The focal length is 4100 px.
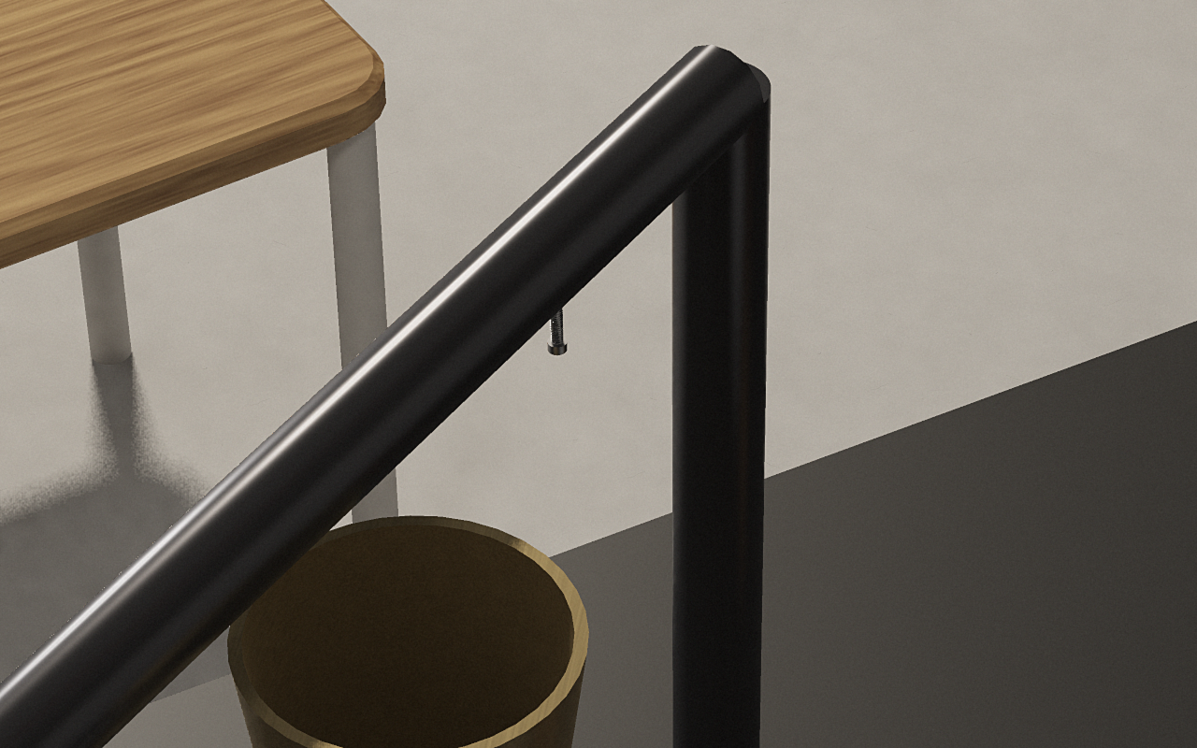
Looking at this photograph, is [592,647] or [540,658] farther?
[592,647]

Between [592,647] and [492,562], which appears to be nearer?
[492,562]

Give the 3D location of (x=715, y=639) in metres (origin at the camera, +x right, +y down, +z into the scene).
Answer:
(0.031, 0.070, 1.076)

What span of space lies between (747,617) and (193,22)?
50.42 inches

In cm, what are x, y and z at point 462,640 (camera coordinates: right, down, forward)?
(-3.0, 5.8, 89.4)

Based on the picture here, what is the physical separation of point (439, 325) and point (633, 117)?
8.6cm

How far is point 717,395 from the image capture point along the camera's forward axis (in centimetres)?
102.3

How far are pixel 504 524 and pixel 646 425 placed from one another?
0.134 metres

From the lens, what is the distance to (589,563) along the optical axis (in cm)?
130.2

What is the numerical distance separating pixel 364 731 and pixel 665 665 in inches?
14.48

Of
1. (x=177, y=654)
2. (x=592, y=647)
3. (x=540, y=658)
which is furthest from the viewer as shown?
(x=592, y=647)

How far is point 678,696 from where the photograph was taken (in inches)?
43.24

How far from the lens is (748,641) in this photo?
1081 mm

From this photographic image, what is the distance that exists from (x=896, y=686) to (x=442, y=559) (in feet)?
1.305

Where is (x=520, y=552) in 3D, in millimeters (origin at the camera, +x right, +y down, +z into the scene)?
(-17, 38, 873)

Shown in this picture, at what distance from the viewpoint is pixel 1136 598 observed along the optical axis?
1286 millimetres

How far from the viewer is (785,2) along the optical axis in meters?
3.112

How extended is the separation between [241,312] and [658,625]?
1.580 metres

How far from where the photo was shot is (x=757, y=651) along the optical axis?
3.570ft

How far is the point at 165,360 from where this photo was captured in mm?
2794

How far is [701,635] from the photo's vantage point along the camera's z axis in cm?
107.7

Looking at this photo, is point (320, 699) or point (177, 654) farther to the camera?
point (320, 699)

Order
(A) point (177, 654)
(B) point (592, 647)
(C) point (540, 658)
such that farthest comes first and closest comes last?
(B) point (592, 647) → (C) point (540, 658) → (A) point (177, 654)
